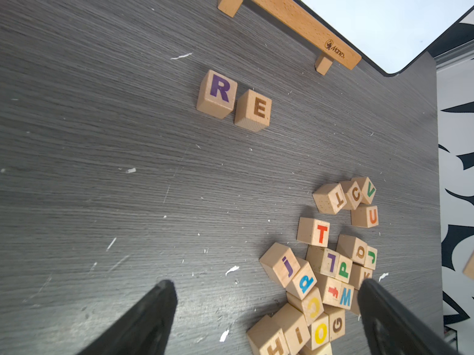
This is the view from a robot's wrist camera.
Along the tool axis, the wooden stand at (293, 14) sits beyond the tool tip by 21 centimetres.
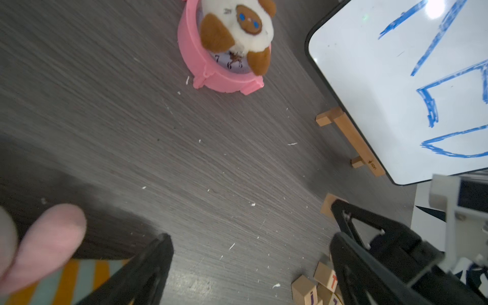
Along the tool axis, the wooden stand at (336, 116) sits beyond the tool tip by 21 centimetres.
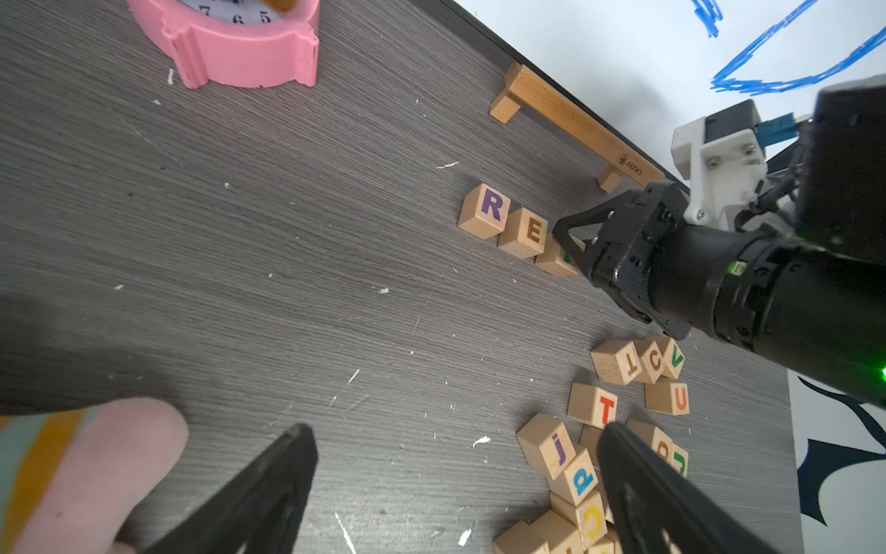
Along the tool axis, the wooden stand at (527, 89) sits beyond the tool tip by 23 centimetres.
